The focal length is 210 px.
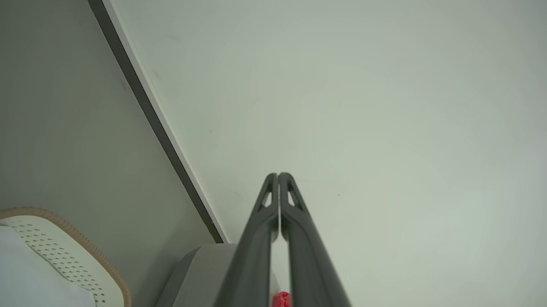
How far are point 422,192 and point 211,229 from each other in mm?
878

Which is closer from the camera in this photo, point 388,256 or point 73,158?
point 73,158

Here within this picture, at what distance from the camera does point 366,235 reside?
884 mm

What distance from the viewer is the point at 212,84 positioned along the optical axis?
603 millimetres

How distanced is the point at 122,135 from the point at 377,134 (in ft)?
2.477

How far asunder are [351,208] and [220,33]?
2.408ft

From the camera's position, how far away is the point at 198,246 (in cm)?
86.9

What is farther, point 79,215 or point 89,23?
point 89,23

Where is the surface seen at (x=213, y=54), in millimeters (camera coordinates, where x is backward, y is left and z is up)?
(-559, 164, 296)

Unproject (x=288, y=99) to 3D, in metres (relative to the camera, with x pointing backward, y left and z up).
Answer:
(-0.608, -0.043, 0.187)

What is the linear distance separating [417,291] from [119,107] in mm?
1568

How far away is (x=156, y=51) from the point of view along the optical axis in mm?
566

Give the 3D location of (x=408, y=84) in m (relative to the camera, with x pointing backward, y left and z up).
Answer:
(-0.558, -0.369, 0.216)

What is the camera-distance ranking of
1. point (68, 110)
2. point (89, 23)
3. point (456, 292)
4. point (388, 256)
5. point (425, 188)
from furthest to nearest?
point (456, 292) > point (388, 256) > point (425, 188) > point (89, 23) > point (68, 110)

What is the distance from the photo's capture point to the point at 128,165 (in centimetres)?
59.0

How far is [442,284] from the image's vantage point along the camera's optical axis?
104.3 cm

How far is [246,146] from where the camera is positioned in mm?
706

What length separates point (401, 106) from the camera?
0.592 metres

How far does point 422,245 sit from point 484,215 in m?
0.259

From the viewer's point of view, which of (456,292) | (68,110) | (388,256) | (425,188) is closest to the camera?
(68,110)

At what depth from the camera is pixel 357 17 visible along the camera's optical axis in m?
0.488

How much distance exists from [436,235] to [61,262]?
46.30 inches

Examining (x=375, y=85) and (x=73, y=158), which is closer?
(x=73, y=158)
